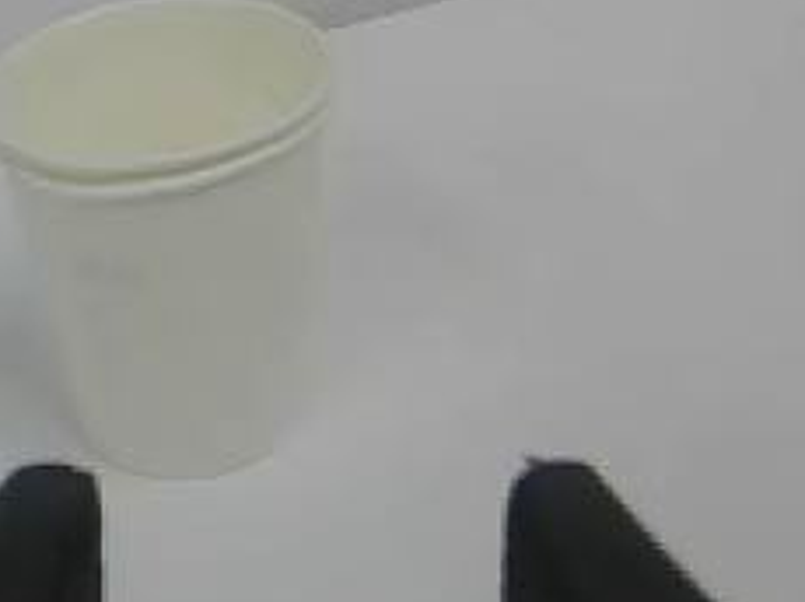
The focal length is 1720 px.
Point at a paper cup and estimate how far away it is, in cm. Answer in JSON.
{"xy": [169, 232], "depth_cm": 33.1}
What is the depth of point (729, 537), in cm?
34.2
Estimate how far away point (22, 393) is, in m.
0.401
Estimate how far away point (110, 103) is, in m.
0.380
